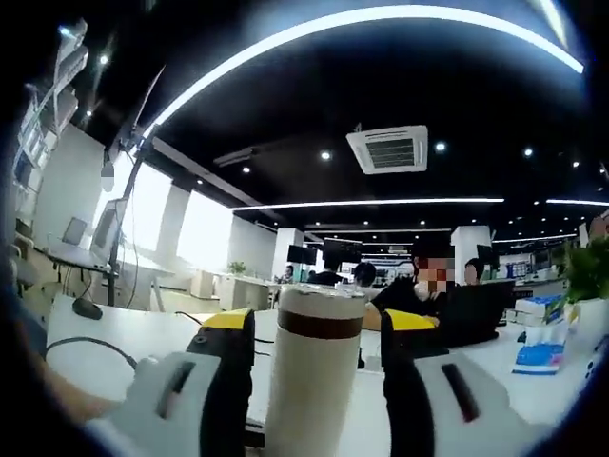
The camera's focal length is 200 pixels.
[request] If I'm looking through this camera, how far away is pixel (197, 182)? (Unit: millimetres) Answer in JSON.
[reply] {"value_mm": 4493}
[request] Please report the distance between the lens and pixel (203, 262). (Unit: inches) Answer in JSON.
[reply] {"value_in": 180.9}
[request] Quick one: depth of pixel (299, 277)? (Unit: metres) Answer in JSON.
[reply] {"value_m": 3.920}
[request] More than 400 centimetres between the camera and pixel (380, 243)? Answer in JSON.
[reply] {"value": true}
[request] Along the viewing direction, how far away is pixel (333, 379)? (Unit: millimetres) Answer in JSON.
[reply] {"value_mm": 93}
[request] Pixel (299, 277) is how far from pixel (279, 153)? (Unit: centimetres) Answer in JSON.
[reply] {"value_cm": 240.5}
